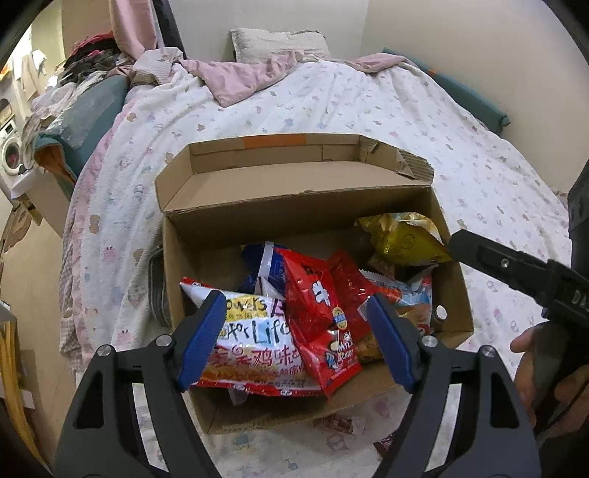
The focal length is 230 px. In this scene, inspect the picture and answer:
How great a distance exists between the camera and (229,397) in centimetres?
16.7

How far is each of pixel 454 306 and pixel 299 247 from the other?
8.06 inches

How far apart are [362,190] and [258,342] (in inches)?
6.20

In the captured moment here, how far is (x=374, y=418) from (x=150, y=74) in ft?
2.881

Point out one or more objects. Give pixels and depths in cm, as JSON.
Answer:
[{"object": "cardboard box", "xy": [452, 290], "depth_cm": 20.9}, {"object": "small wrapper", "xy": [337, 422], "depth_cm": 17.5}, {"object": "bed", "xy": [368, 110], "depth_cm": 57.7}]

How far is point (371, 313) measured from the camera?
4.07 inches

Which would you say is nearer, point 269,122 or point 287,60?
point 269,122

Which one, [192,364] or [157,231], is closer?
[192,364]

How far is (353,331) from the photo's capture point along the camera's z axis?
20.9cm

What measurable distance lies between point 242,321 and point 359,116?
59.0 centimetres

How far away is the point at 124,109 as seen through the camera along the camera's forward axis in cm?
30.7

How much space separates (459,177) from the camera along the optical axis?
438 millimetres

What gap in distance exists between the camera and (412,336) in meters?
0.073

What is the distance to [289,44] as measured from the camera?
1.011 m

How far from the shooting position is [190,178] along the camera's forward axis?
0.938 ft

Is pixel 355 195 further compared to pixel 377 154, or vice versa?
pixel 377 154

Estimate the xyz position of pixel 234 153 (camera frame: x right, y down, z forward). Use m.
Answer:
(-0.093, -0.125, 0.318)

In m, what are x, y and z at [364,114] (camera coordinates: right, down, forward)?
(0.192, -0.341, 0.554)
